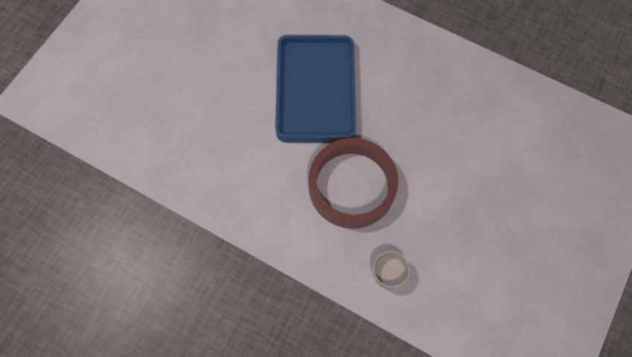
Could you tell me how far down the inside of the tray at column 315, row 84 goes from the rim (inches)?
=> 0.4 inches
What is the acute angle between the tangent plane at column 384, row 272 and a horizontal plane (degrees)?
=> 0°
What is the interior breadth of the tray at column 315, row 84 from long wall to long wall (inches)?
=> 3.1 inches
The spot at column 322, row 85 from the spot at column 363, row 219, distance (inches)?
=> 6.6 inches
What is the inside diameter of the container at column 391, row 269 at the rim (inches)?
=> 1.3 inches
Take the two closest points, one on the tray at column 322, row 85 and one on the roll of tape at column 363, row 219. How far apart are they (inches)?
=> 0.2 inches
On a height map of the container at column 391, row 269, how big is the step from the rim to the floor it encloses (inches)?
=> 0.6 inches
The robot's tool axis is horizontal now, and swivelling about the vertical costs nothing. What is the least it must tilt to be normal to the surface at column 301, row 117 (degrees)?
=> 90°
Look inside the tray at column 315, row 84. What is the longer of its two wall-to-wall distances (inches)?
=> 4.8 inches
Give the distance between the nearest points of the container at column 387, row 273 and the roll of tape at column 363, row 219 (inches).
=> 1.4 inches
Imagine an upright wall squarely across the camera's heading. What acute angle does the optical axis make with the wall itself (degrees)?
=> 20°
